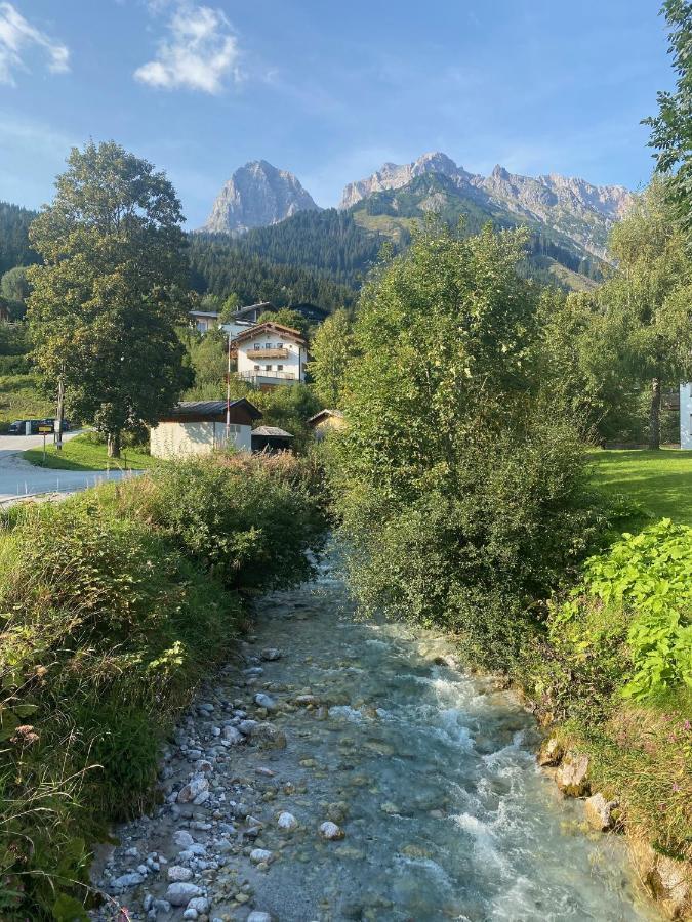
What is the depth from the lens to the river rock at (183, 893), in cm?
540.2
